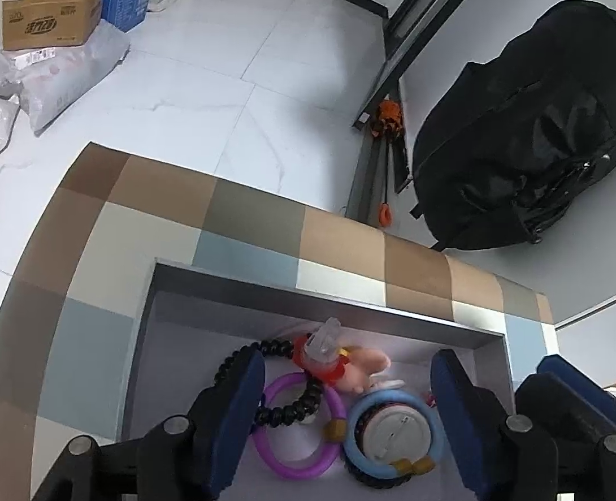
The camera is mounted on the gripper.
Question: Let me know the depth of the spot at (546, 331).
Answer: Around 0.279 m

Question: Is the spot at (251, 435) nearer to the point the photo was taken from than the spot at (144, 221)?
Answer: Yes

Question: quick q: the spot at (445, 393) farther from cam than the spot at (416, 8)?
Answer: No

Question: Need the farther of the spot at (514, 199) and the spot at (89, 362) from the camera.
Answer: The spot at (514, 199)

